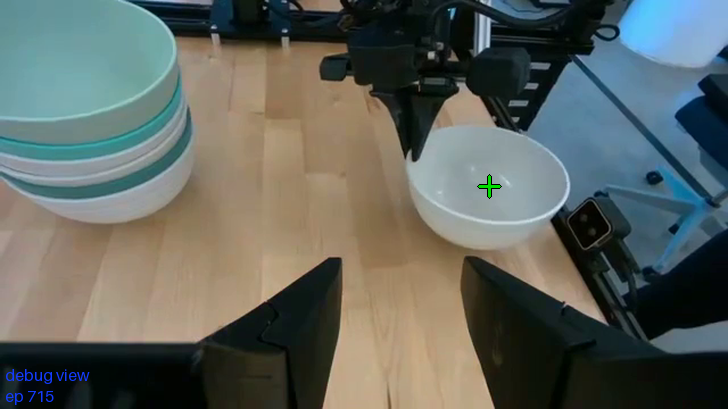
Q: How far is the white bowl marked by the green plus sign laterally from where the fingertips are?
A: 12.0 cm right.
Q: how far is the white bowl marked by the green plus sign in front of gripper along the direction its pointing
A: 28.2 cm.
